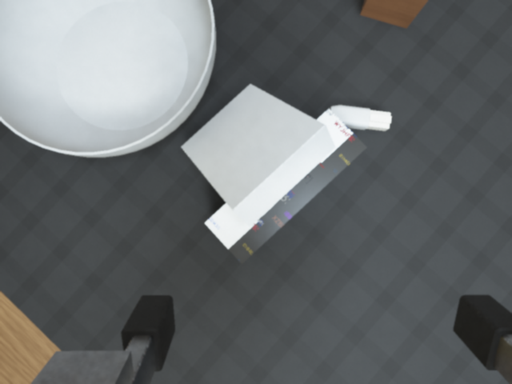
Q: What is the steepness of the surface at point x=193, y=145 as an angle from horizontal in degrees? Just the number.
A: 41
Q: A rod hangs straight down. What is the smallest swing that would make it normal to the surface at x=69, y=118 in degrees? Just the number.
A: 34
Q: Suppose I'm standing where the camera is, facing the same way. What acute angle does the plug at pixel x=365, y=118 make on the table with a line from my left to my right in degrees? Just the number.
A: 8
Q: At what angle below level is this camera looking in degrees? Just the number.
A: 86
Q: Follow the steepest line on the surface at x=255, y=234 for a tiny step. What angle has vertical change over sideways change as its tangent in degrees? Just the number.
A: 0
